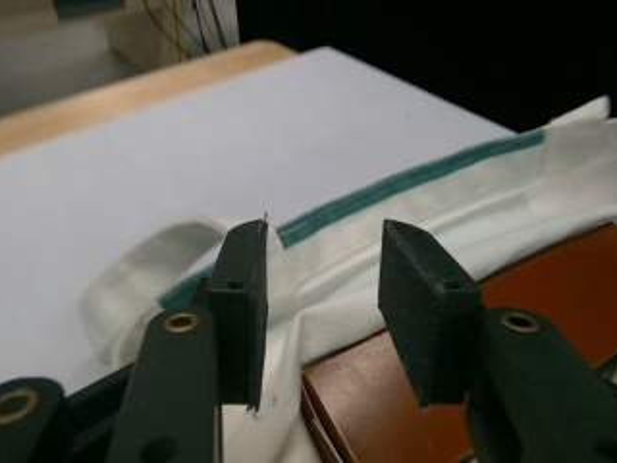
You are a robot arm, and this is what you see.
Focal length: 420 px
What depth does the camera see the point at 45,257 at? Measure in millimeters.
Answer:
about 233mm
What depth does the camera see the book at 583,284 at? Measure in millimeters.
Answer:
about 192mm
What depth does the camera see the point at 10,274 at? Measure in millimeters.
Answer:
about 222mm
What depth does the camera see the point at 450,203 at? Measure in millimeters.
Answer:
about 222mm
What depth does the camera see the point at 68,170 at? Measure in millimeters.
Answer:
about 288mm
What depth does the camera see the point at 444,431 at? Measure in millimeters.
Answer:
about 141mm
